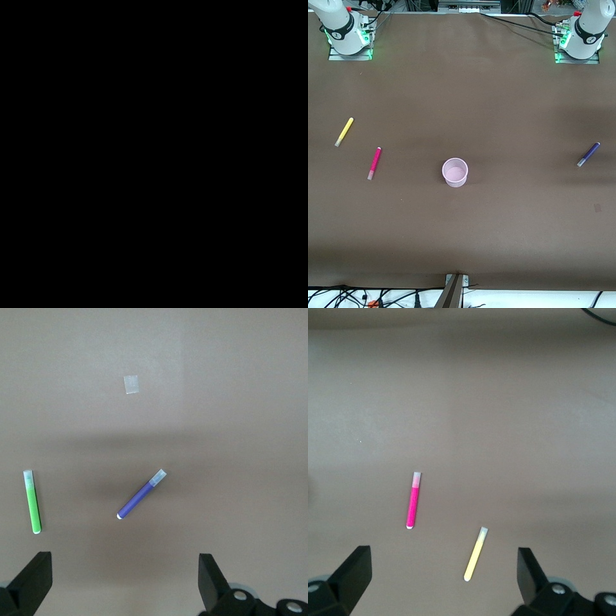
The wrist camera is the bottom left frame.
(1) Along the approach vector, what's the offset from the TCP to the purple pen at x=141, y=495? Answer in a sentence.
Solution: Along the tool axis, the purple pen at x=141, y=495 sits beyond the tool tip by 323 millimetres.
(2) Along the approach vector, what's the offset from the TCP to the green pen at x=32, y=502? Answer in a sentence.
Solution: Along the tool axis, the green pen at x=32, y=502 sits beyond the tool tip by 320 millimetres.
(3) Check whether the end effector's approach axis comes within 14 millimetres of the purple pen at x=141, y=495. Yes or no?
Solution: No
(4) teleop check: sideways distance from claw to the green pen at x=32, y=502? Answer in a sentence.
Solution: The lateral shift required before the jaws line up with the green pen at x=32, y=502 is 205 millimetres to the left.
